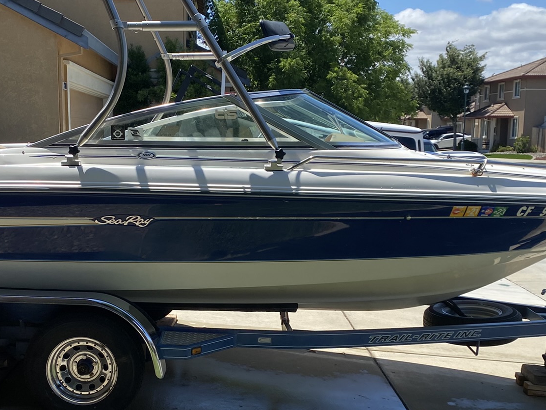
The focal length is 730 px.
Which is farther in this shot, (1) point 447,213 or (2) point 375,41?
(2) point 375,41

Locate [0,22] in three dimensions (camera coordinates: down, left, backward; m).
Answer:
(-3.06, 4.60, -12.32)

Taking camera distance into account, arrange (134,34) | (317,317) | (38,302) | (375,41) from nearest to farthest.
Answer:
(38,302)
(317,317)
(134,34)
(375,41)

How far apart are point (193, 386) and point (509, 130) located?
55.0 metres

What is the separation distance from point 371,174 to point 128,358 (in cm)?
191

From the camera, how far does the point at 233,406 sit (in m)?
5.09

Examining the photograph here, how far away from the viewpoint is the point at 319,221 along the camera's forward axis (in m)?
4.52

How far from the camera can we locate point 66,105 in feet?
41.8

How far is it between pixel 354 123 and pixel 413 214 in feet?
4.04

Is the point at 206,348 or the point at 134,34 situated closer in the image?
the point at 206,348

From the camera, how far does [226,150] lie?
4.91 meters

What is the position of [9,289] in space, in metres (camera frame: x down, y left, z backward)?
(0.55, 1.71, -4.62)

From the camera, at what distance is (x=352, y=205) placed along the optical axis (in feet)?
14.8

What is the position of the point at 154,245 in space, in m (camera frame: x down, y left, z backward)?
(0.25, 0.74, -4.54)

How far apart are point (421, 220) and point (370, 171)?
44 centimetres

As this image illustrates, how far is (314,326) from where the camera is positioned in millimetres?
7163

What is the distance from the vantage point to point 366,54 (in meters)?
21.9

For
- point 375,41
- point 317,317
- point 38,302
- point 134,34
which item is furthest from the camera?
point 375,41

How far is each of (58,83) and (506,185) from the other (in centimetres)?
940

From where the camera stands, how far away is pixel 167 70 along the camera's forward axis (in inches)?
229

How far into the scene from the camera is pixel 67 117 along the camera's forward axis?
12.8m

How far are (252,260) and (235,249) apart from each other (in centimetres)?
13

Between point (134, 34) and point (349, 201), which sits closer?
point (349, 201)
